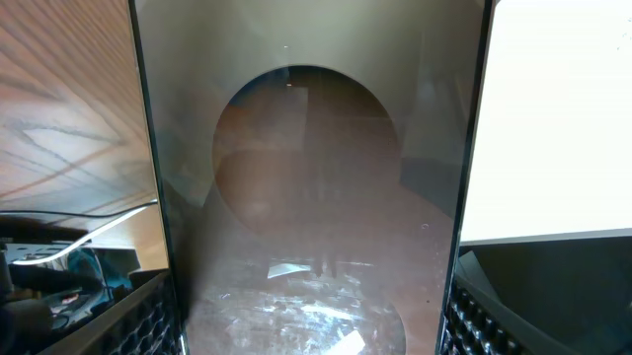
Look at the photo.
1. How far away does the spot at (463, 119) sit from the point where this was shot in millimetres?
71 mm
2. Find which of the spot at (349, 293) and the spot at (130, 136) lies farther from the camera.
The spot at (130, 136)
3. whether the spot at (89, 158) is farther from the viewer than the spot at (273, 331)
True or false?
True
